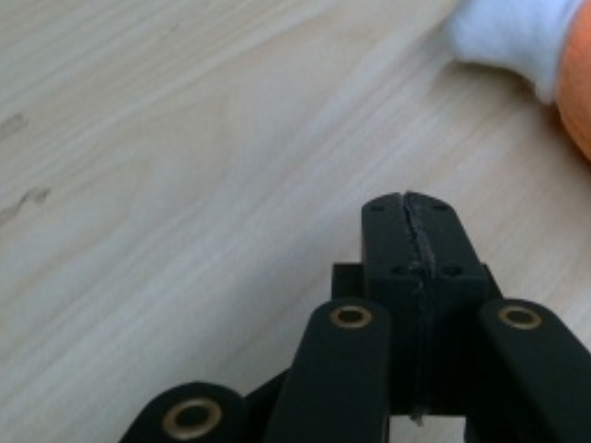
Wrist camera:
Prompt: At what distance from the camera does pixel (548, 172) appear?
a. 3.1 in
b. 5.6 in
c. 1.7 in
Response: b

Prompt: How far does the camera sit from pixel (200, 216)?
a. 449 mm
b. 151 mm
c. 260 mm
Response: b

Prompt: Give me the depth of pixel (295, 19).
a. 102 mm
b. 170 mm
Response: b

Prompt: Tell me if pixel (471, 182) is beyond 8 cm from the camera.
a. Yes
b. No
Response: a

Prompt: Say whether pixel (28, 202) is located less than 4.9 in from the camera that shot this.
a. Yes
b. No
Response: b

